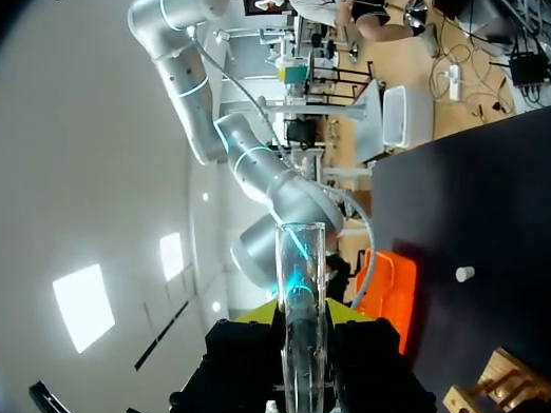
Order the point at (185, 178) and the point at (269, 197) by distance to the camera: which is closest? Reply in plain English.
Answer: The point at (269, 197) is closer to the camera.
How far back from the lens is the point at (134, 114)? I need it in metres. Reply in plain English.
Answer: The point at (134, 114) sits about 2.05 m away.
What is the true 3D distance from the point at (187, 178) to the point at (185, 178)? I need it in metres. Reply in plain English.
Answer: I get 0.04 m.
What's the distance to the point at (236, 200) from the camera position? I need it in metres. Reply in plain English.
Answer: Roughly 5.34 m from the viewpoint.
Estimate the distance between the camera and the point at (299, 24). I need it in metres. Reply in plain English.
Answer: 2.21 m from the camera.
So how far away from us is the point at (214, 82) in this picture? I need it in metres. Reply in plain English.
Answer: Estimated at 4.69 m.
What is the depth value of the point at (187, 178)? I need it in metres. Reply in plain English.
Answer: Roughly 3.73 m from the viewpoint.
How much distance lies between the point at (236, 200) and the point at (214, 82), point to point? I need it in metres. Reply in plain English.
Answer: Roughly 2.98 m in a straight line.
